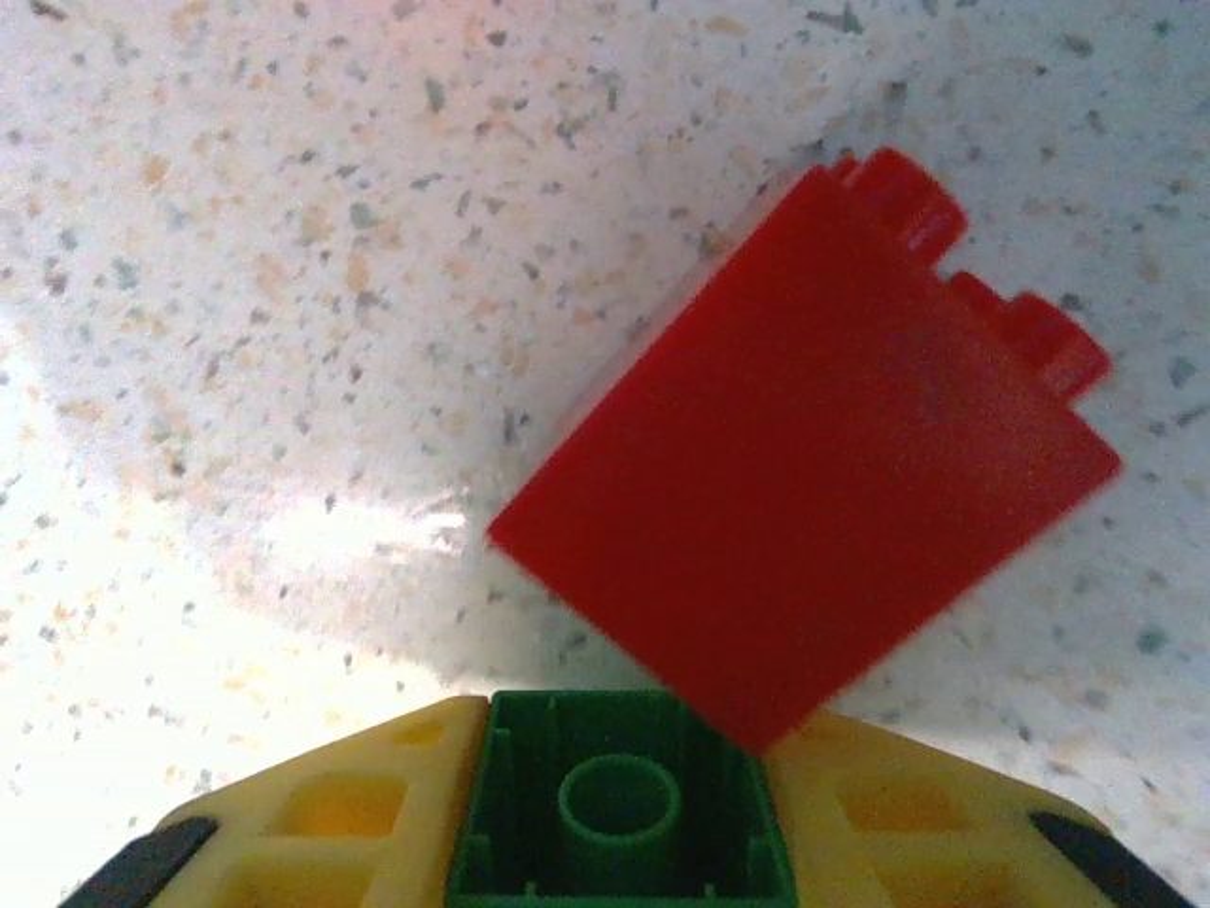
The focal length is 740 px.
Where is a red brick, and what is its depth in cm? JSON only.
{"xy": [813, 454], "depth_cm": 5.5}
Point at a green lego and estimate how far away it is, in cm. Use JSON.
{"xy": [613, 787], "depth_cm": 8.1}
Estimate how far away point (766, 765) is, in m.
0.070
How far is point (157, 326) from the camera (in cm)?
9.3
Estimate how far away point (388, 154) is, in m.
0.082
